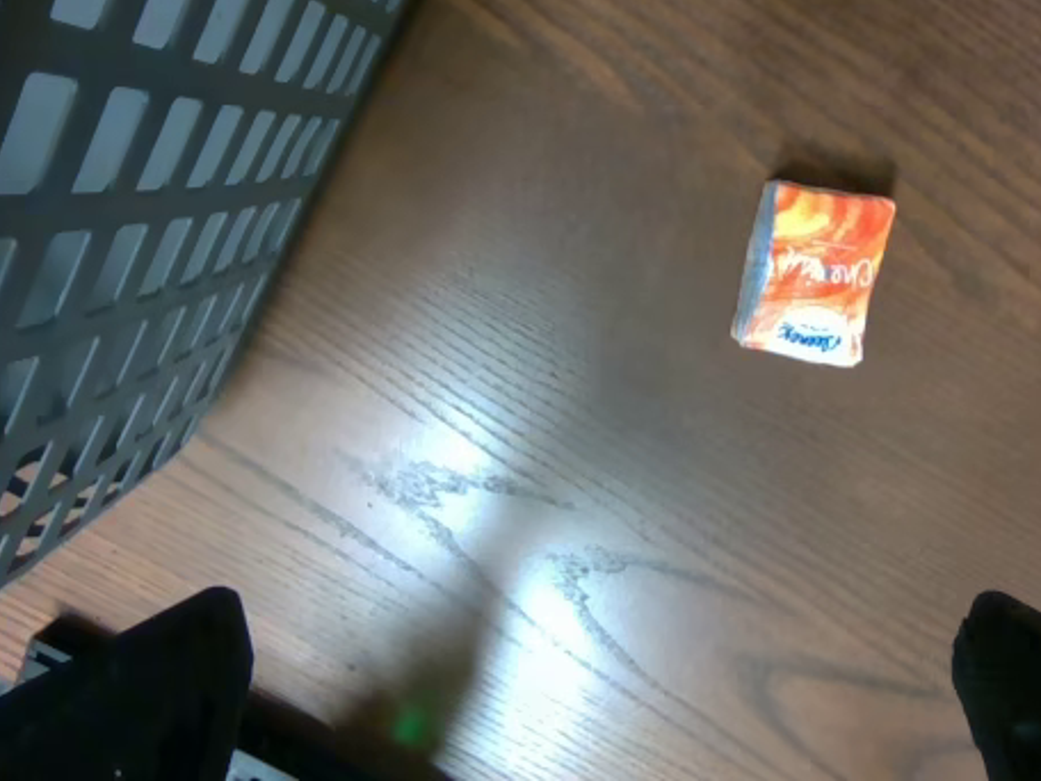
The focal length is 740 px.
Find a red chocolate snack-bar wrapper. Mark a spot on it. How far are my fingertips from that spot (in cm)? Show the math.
Where the fingertips would meet: at (589, 634), depth ≈ 9.5 cm
Red chocolate snack-bar wrapper: at (822, 229), depth ≈ 31.6 cm
Ahead = object depth - fingertip depth = 31.6 - 9.5 = 22.1 cm
Right of the fingertips ≈ 9.8 cm
Down from the fingertips ≈ -9.5 cm
Total distance = √(ahead² + right² + down²) = √(22.1² + 9.8² + (-9.5)²) = 26.0 cm
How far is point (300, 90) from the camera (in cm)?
24.4
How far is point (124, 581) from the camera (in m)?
0.41
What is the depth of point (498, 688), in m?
0.41
